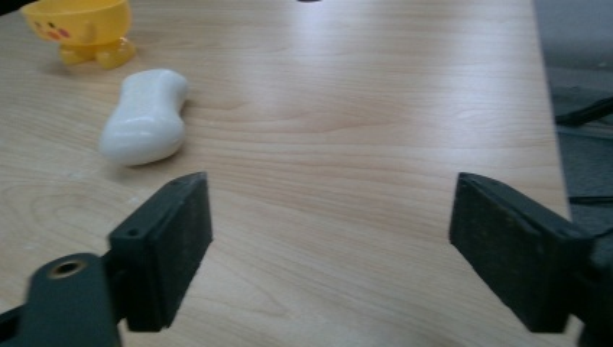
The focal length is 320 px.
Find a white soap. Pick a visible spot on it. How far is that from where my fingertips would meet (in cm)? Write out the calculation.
Where the fingertips would meet: pixel (330, 191), depth ≈ 11.2 cm
White soap: pixel (143, 133), depth ≈ 18.3 cm
Forward = object depth - fingertip depth = 18.3 - 11.2 = 7.1 cm
Right of the fingertips ≈ -10.3 cm
Down from the fingertips ≈ -3.0 cm
Total distance = √(forward² + right² + down²) = √(7.1² + (-10.3)² + (-3.0)²) = 12.9 cm
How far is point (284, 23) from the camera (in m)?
0.362
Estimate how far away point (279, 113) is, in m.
0.225
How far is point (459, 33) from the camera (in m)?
0.282
